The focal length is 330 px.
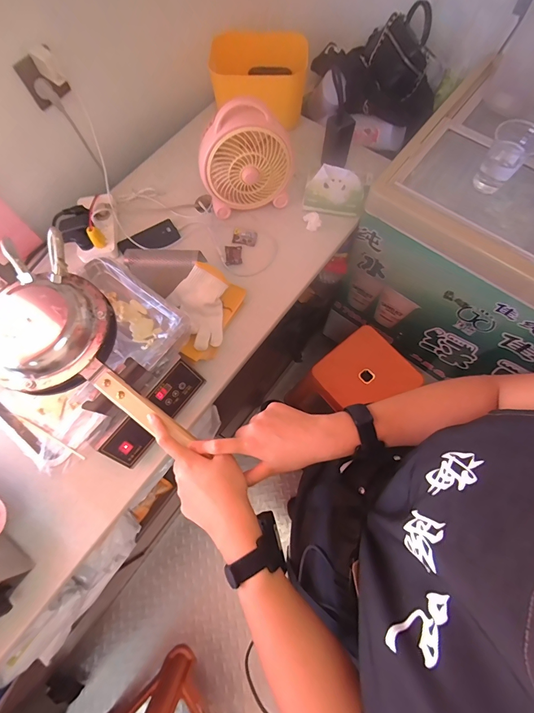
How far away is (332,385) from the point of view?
41.40 inches

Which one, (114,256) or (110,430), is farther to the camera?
(114,256)

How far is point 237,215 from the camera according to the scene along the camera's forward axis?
0.84 meters

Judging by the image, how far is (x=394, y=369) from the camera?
3.513 ft

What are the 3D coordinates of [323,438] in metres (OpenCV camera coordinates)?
(0.067, 0.099, 0.396)

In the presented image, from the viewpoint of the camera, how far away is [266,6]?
0.91 metres

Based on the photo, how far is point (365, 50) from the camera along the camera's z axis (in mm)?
973

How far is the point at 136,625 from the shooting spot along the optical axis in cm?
121.6

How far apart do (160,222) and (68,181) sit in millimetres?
271

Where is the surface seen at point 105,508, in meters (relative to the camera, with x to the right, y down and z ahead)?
(-0.311, 0.292, 0.633)

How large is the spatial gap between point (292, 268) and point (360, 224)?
0.709 feet

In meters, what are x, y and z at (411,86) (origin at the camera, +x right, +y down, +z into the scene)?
(0.393, -0.736, 0.897)

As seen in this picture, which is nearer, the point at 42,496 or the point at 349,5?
the point at 42,496

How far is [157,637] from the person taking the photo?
1197 mm

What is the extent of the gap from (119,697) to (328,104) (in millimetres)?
2034

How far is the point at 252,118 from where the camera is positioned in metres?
0.66

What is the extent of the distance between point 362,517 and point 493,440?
199 mm

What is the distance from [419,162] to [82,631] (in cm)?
178.0

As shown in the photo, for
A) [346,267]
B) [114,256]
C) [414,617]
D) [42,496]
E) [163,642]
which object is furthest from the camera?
[163,642]

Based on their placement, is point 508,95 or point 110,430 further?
point 508,95

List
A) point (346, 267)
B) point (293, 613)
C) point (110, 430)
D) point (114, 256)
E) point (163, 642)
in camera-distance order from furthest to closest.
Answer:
point (163, 642), point (346, 267), point (114, 256), point (110, 430), point (293, 613)

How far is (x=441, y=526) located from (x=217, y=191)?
78.4cm

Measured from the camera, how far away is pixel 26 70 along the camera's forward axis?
0.67 metres
